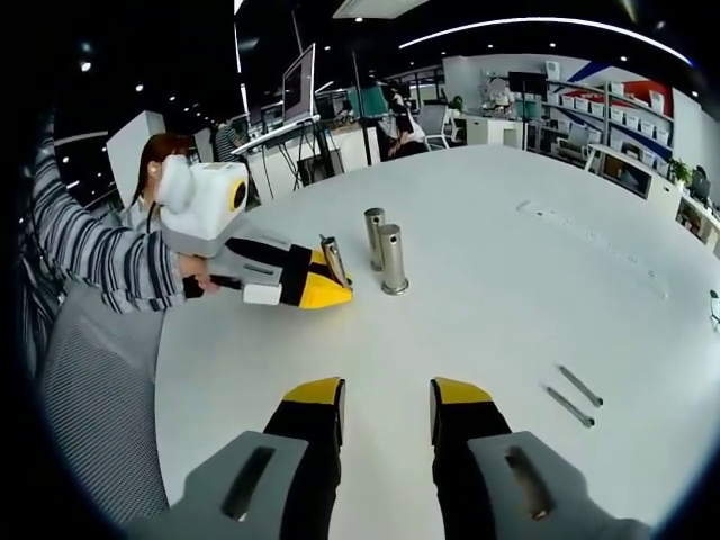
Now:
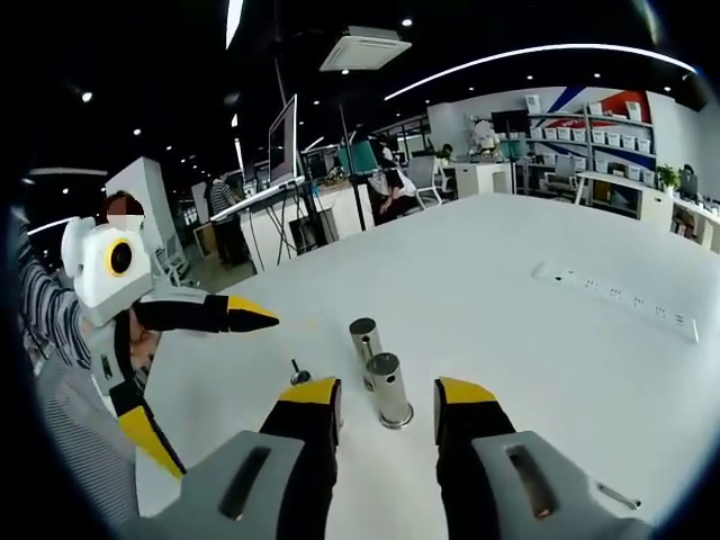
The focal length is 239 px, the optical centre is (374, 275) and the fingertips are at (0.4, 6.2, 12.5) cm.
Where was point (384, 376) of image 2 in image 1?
[387, 236]
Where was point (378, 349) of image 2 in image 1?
[384, 223]
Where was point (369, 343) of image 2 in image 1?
[378, 223]
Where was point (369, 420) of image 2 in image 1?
[373, 291]
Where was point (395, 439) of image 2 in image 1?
[394, 304]
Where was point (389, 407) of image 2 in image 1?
[390, 275]
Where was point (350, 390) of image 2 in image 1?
[358, 270]
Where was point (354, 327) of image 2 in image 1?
[368, 212]
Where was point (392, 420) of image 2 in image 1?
[391, 286]
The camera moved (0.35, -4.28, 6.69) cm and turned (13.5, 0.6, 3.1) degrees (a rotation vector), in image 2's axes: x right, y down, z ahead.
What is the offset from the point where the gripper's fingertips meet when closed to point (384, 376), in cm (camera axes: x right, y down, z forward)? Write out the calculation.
Same point in image 1: (387, 236)
Lens distortion: too large to triangulate
Estimated depth ~ 12.5 cm
Right of the camera ~ 0.5 cm
Down from the camera ~ 5.7 cm
Offset = (right, down, depth) - fingertips = (0.5, 5.7, 12.5) - (0.4, 6.2, 12.5) = (0.1, -0.5, 0.0) cm
Between the fingers? yes
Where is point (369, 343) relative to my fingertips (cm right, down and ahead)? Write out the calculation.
Same point in image 1: (378, 223)
Lens distortion: small
Without the rotation = (378, 223) rotated by (-13.5, -0.6, -3.1) degrees = (374, 280)
Disparity in y = 280 - 343 = -63 px
Pixels from centre = 280 - 275 = 5 px
Depth = (focal length * move down - pixels from centre * move ahead) / disparity = (239 * (-4.28) - 5 * 6.69) / (-63) = (-1022.92 - 33.45) / (-63) = -1056.37 / (-63) = 16.8 cm
Right of the camera ~ -0.4 cm
Down from the camera ~ 4.9 cm
Offset = (right, down, depth) - fingertips = (-0.4, 4.9, 16.8) - (0.4, 6.2, 12.5) = (-0.8, -1.3, 4.3) cm
Between the fingers? no
